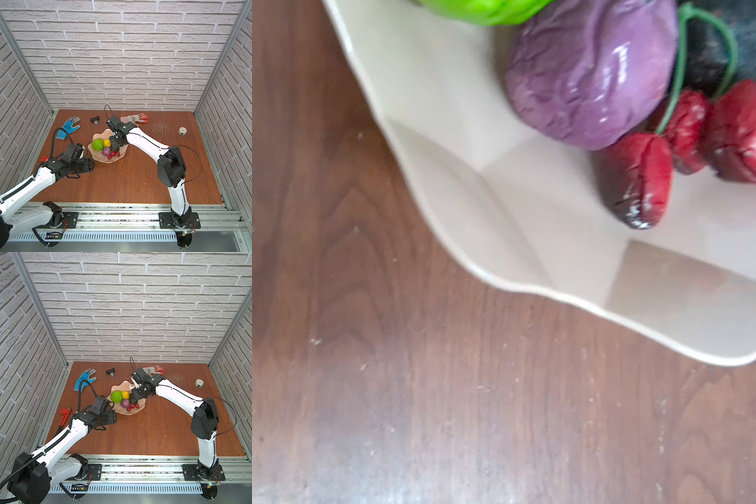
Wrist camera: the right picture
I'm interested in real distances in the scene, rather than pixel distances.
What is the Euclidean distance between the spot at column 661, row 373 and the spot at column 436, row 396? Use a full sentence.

From the spot at column 661, row 373 to the spot at column 436, row 396 it is 11 centimetres.

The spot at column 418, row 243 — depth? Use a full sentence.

Looking through the camera, the spot at column 418, row 243 is about 18 centimetres away.

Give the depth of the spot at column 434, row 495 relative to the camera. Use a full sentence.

The distance from the camera to the spot at column 434, row 495 is 19 centimetres.

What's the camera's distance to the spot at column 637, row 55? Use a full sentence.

The spot at column 637, row 55 sits 16 centimetres from the camera.

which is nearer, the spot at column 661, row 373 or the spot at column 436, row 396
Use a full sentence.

Looking at the spot at column 661, row 373 and the spot at column 436, row 396, the camera sits closer to the spot at column 436, row 396.

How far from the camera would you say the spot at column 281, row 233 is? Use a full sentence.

From where the picture was taken, the spot at column 281, row 233 is about 16 centimetres away.

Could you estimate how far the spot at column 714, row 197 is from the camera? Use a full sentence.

The picture puts the spot at column 714, row 197 at a depth of 21 centimetres.

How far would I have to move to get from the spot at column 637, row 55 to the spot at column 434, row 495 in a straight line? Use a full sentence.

The segment joining the spot at column 637, row 55 and the spot at column 434, row 495 has a length of 16 centimetres.

